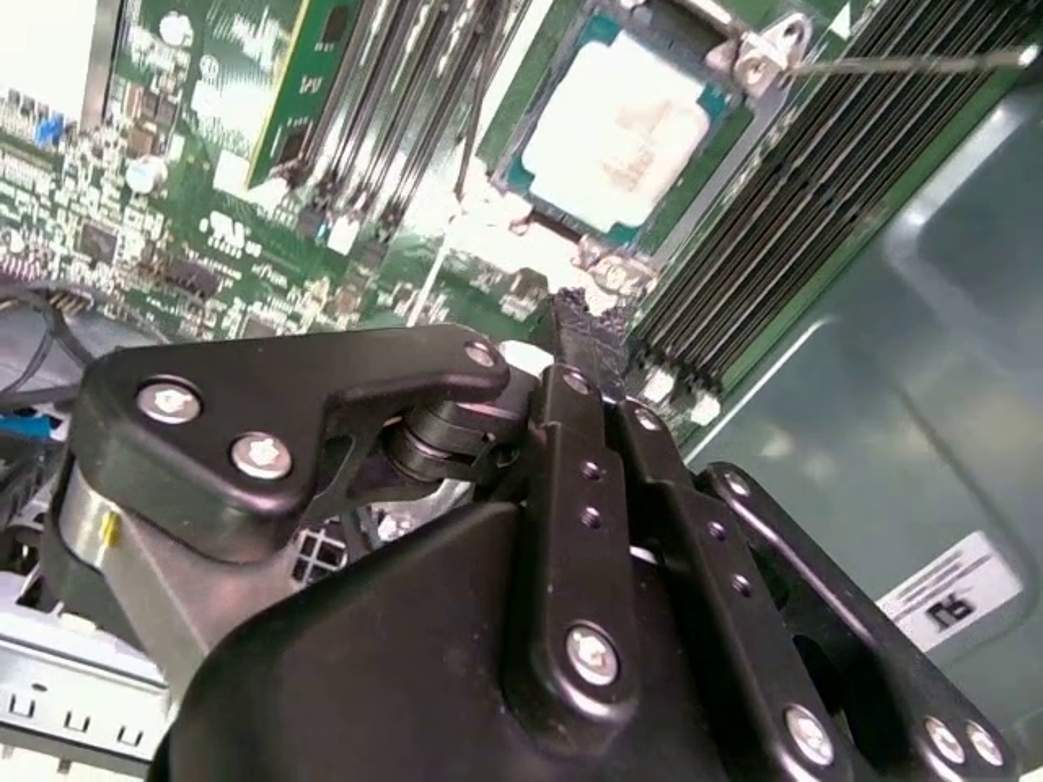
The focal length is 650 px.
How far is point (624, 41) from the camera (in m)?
0.171
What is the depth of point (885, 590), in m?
0.153
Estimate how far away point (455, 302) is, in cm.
22.5
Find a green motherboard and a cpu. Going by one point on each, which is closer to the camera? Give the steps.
Green motherboard: at (212, 212), depth: about 20.8 cm
Cpu: at (626, 123), depth: about 18.1 cm
Comparison: 18.1 < 20.8
Closer to the camera: cpu
